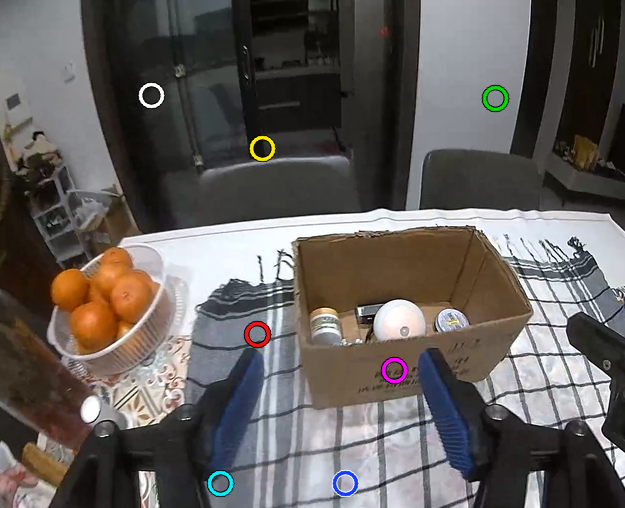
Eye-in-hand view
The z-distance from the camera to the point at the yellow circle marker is 146.4 cm.
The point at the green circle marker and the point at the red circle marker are 152.0 cm apart.
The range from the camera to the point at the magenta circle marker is 27.4 cm.
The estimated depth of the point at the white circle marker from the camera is 123.3 cm.
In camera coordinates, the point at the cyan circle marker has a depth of 26.4 cm.
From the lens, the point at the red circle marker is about 42.9 cm away.
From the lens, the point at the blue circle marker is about 26.0 cm away.
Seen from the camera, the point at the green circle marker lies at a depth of 116.0 cm.
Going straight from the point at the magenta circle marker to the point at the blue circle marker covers 14.5 cm.
